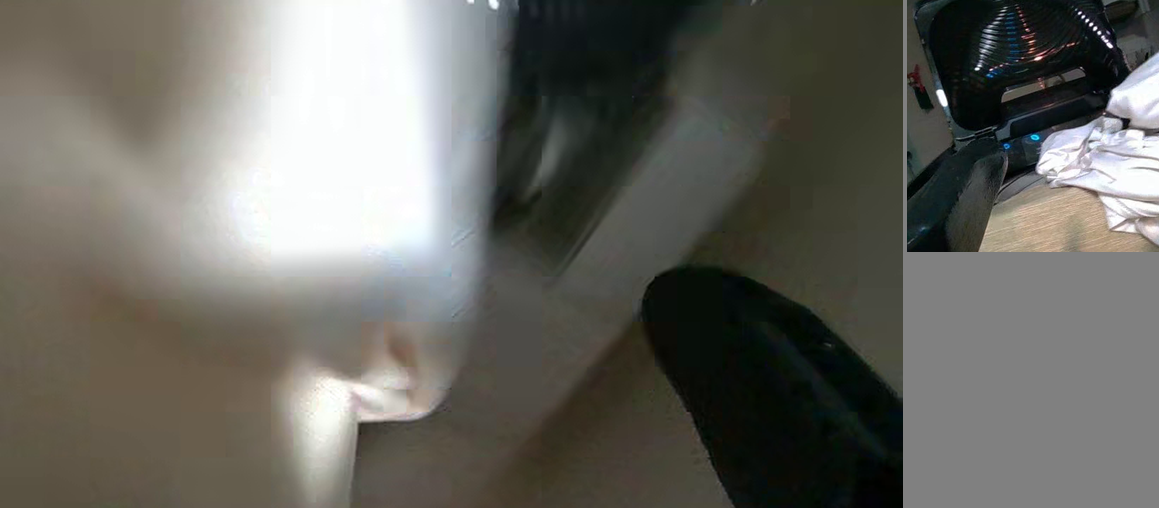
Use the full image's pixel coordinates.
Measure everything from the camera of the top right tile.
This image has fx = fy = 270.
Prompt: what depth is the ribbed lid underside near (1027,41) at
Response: Somewhere near 65.7 centimetres.

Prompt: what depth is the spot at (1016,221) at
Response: Somewhere near 28.3 centimetres.

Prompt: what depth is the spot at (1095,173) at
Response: Somewhere near 27.4 centimetres.

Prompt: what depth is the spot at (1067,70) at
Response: Somewhere near 67.1 centimetres.

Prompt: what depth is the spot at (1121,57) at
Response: Somewhere near 69.0 centimetres.

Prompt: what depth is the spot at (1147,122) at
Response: Somewhere near 25.6 centimetres.

